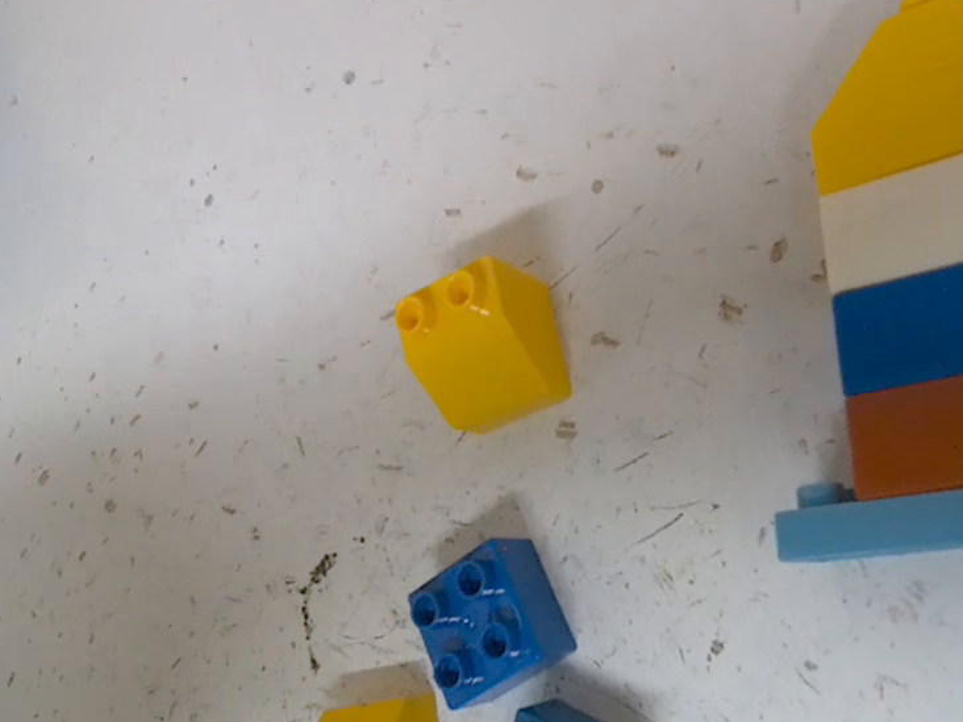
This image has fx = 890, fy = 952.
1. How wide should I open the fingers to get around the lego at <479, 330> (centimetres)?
3.9 cm, roughly.
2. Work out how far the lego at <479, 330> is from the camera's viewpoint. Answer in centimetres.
Depth: 22.3 cm.
